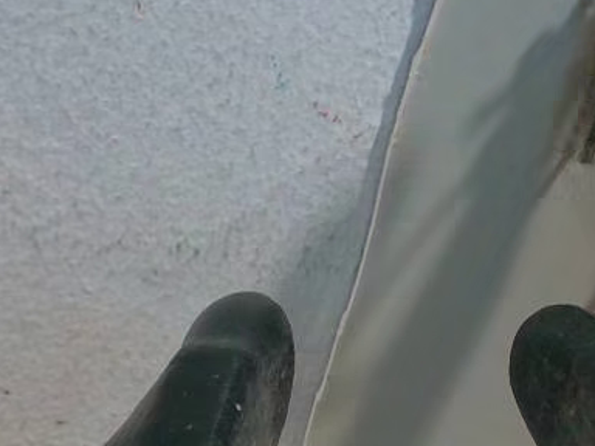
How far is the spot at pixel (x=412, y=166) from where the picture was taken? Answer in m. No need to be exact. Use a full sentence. The distance between the lens and the spot at pixel (x=412, y=166) is 0.16m.
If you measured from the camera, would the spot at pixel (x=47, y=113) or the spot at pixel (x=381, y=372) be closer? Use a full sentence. Of the spot at pixel (x=47, y=113) and the spot at pixel (x=381, y=372), the shallower in depth is the spot at pixel (x=47, y=113).
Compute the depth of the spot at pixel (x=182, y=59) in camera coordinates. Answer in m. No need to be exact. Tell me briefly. The depth of the spot at pixel (x=182, y=59) is 0.14m.
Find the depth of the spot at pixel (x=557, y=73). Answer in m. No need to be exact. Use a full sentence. The camera sees the spot at pixel (x=557, y=73) at a depth of 0.16m.
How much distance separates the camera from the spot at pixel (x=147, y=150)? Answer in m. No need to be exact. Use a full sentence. Seen from the camera, the spot at pixel (x=147, y=150) lies at a depth of 0.15m.
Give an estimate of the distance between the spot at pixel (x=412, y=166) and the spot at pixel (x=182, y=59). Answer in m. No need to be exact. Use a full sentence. Measured point to point, the spot at pixel (x=412, y=166) and the spot at pixel (x=182, y=59) are 0.06m apart.
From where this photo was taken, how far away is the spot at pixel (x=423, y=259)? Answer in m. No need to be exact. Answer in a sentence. The camera's distance to the spot at pixel (x=423, y=259) comes out to 0.17m.
